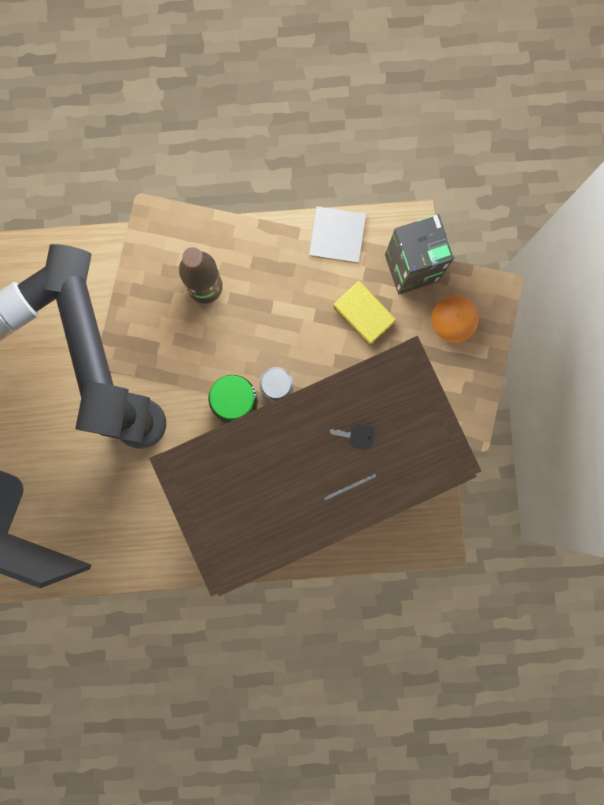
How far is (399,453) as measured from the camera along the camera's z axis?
46.52 inches

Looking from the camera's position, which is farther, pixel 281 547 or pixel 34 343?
pixel 34 343

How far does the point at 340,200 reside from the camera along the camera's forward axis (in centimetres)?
269.8

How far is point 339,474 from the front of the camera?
1179 millimetres

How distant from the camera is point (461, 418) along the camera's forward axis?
184.1 centimetres

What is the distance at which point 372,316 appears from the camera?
1823mm

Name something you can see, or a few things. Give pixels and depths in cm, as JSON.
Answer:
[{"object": "sponge", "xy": [364, 313], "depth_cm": 182.4}, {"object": "key", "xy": [358, 435], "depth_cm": 117.9}]

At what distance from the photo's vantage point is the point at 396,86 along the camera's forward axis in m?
2.72

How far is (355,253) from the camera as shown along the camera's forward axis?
6.078 ft

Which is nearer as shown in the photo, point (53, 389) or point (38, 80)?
point (53, 389)

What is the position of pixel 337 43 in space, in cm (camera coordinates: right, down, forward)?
(8.9, -89.5, 273.0)

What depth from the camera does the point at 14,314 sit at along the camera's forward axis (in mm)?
1610

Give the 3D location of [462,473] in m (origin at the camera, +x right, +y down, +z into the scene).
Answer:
(0.173, 0.077, 1.180)

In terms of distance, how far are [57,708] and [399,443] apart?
1710 mm

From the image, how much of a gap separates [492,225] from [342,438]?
1.64 meters

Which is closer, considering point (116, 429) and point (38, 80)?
point (116, 429)

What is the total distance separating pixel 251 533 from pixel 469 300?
0.78m

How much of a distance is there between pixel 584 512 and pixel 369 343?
551 millimetres
